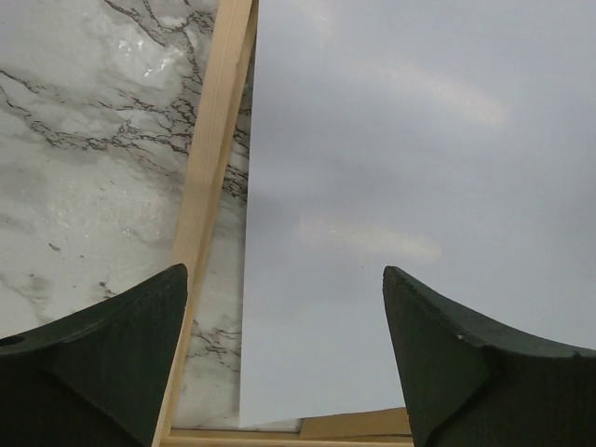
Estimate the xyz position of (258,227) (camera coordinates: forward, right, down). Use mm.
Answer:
(228, -27, 0)

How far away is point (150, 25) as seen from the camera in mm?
179

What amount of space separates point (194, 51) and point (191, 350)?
18.7 centimetres

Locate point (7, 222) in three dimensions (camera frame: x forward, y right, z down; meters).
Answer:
(0.196, -0.160, -0.003)

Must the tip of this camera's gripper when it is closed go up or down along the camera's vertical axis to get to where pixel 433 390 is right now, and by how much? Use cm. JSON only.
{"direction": "down", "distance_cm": 2.4}

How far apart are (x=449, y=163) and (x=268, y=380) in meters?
0.200

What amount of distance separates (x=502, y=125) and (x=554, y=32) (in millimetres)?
61

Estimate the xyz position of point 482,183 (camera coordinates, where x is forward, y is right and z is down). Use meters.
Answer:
(0.246, 0.123, -0.030)

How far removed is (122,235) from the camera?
212mm

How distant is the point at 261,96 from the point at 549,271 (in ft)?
0.854

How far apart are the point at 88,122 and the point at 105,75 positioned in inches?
1.01

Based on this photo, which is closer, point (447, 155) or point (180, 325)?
point (180, 325)

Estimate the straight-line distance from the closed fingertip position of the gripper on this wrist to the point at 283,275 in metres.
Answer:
0.095

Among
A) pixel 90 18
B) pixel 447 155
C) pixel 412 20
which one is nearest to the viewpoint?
pixel 90 18

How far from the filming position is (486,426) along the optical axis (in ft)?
0.228

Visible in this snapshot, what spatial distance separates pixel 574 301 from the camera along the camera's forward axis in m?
0.306

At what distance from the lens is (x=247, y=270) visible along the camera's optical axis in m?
0.237

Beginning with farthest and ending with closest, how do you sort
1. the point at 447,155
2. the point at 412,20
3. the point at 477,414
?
the point at 447,155, the point at 412,20, the point at 477,414

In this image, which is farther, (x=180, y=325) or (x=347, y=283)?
(x=347, y=283)

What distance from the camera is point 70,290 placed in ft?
0.711

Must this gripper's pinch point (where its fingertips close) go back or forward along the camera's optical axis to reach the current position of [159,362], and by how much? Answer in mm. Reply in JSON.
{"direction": "back", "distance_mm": 30}

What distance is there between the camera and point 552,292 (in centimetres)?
29.7

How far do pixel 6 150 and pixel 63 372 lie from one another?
0.168m

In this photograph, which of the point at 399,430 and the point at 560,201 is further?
the point at 399,430

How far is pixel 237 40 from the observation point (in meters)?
0.180

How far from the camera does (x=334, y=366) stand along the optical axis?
28.0cm

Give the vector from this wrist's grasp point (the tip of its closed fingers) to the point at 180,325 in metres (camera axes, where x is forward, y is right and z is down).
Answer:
(-0.008, -0.040, 0.019)
